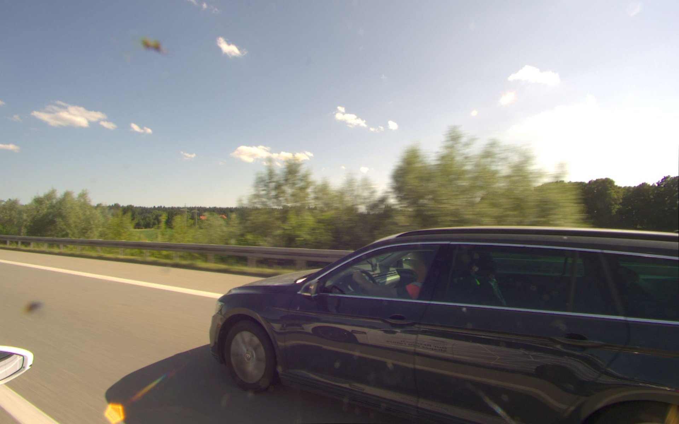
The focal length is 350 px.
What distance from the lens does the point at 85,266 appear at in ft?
37.8

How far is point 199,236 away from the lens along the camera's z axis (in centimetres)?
2202

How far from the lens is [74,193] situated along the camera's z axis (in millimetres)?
35662

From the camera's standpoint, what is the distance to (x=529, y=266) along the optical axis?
2147 millimetres

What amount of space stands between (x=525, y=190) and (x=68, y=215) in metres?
35.0

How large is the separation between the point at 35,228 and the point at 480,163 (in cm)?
3843

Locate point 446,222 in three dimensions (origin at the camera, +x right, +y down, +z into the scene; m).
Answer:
(3.46, 0.13, 11.31)

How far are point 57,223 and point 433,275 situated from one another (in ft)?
129

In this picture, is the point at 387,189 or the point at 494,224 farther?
the point at 387,189

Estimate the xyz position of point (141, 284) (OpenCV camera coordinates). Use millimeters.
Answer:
(-4771, 1527, 8337)

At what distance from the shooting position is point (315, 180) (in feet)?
63.1

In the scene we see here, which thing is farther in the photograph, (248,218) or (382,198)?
(248,218)

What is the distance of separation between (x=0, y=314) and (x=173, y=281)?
131 inches

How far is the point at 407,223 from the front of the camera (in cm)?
1278

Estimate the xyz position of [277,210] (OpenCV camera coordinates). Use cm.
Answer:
(-360, -43, 1991)

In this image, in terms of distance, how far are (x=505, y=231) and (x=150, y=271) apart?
11031 millimetres

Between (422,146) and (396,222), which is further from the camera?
(422,146)

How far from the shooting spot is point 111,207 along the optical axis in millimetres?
32603

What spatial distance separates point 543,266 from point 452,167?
449 inches

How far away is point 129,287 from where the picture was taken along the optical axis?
26.4ft

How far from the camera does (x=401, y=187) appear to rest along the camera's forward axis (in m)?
12.6

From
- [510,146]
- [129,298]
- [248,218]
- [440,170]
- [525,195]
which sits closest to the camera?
[129,298]

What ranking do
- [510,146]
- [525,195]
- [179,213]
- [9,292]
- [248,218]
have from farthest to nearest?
[179,213]
[248,218]
[510,146]
[525,195]
[9,292]
